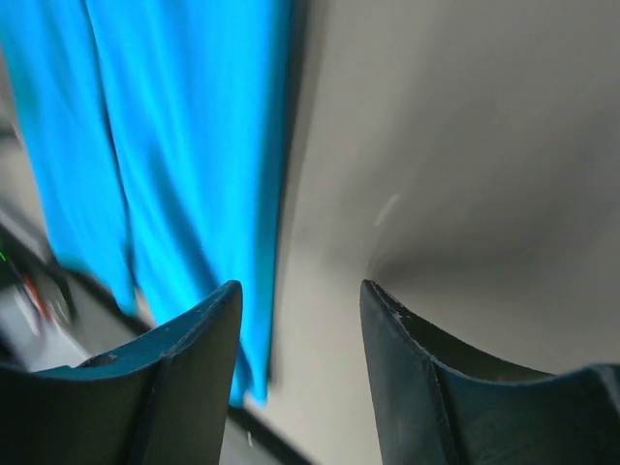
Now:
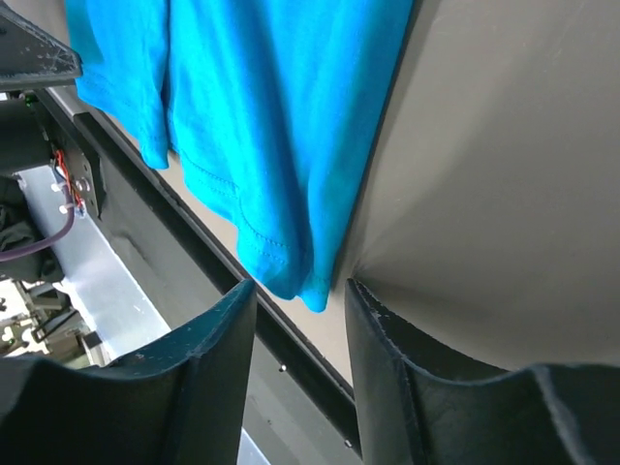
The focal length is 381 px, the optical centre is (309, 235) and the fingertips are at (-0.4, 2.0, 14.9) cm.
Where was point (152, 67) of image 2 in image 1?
[118, 242]
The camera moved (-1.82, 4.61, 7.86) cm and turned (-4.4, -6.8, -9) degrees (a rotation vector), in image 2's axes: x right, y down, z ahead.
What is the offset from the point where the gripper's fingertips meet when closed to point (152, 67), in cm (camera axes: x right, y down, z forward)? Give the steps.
Same point in image 1: (118, 242)
Lens distortion: small
Corrected for the turn = (118, 242) rotated by (4.4, 6.8, 9) degrees = (174, 188)
Disparity in y = 188 − 67 = 121 px
Pixels from centre = 188 − 235 = -47 px
Depth = (focal length × move down − pixels from centre × move ahead) / disparity = (381 × 4.61 − (-47) × 7.86) / 121 = (1756.41 − (-369.42)) / 121 = 2125.83 / 121 = 17.6 cm
Right of the camera ≈ -7.4 cm
Down from the camera ≈ -7.9 cm
Offset = (right, down, depth) − fingertips = (-7.4, -7.9, 17.6) − (-0.4, 2.0, 14.9) = (-7.0, -9.9, 2.7) cm
Between the fingers? no
